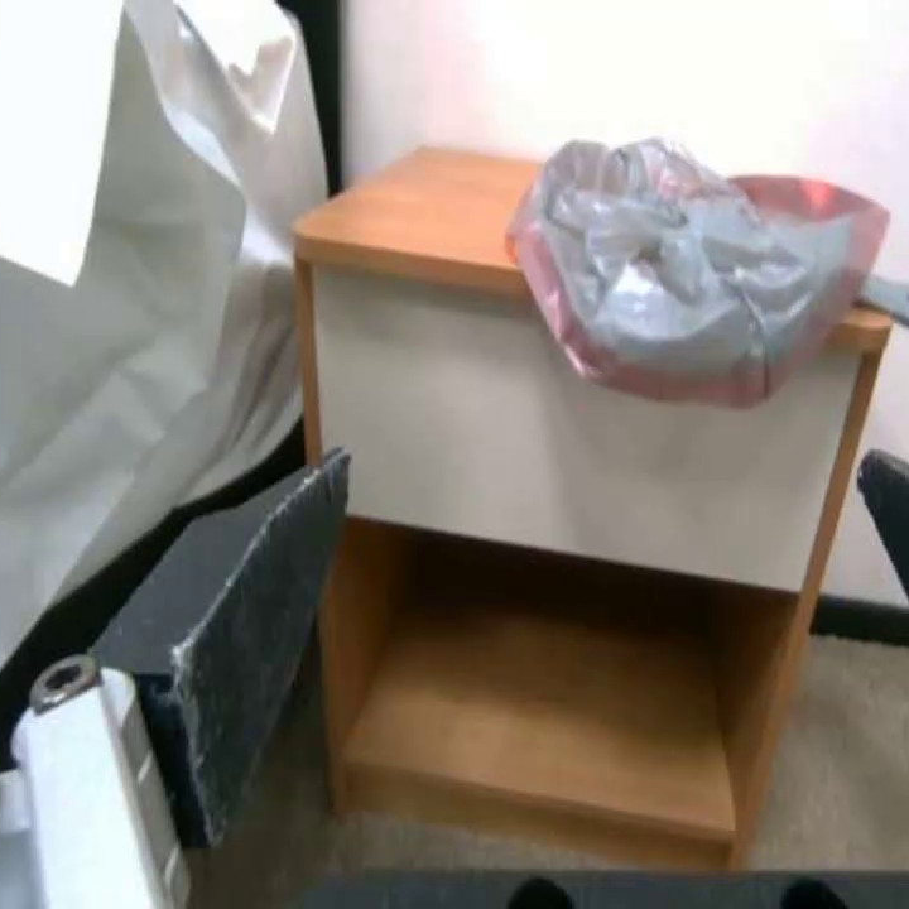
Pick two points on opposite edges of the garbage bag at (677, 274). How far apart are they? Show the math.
True span ≈ 19.6 cm
Edges: (509, 230), (839, 317)
Span in the image = √((839 − 509)² + (317 − 230)²) = 341 px
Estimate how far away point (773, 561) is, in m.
0.444
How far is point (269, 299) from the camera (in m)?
0.481
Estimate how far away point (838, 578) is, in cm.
83.8
